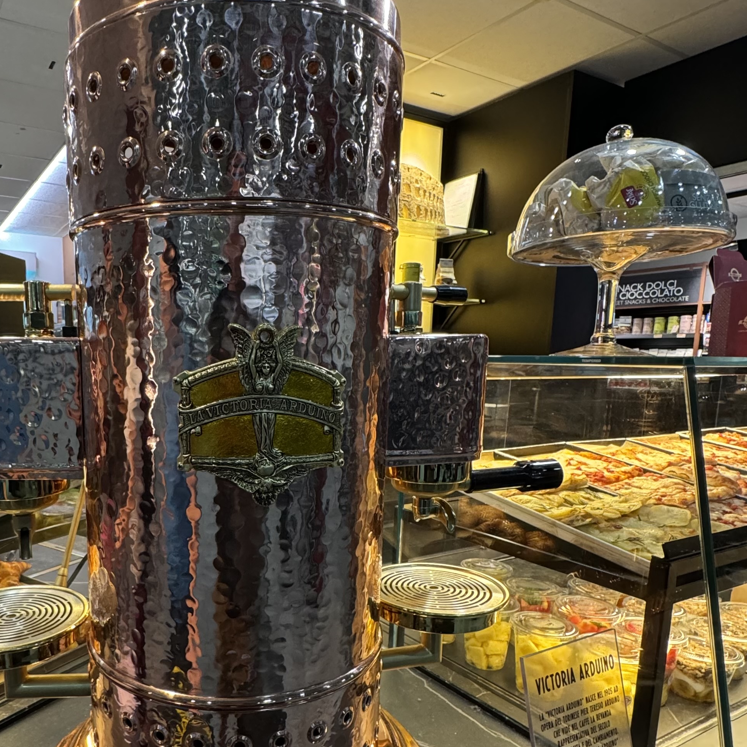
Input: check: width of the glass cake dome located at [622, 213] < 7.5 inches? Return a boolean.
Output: false
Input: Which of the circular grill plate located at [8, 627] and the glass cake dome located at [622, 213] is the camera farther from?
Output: Checking the circular grill plate located at [8, 627] against the glass cake dome located at [622, 213], the farther from the camera turns out to be the glass cake dome.
